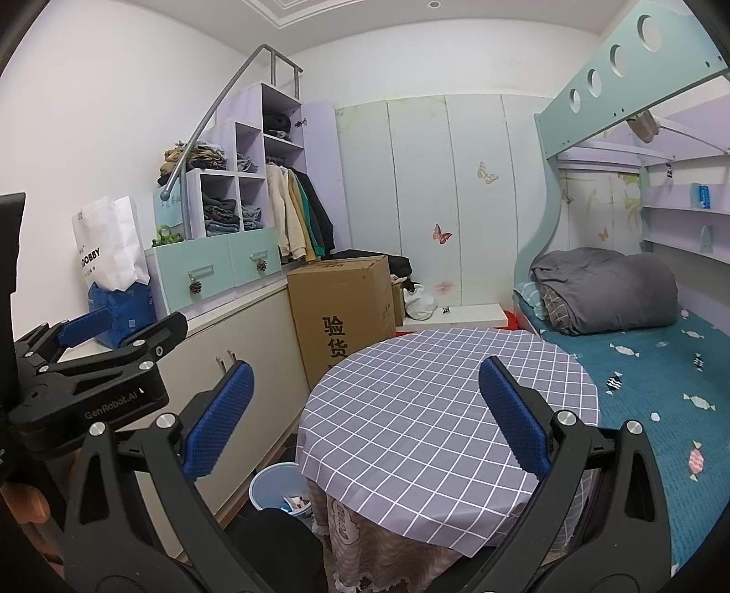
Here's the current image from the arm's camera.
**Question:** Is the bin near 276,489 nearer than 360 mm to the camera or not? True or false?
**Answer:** false

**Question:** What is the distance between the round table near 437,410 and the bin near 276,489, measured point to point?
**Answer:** 794 mm

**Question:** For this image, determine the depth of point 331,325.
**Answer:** 1335 mm

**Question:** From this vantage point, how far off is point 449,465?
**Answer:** 308 mm

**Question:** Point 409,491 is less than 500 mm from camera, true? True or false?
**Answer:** true

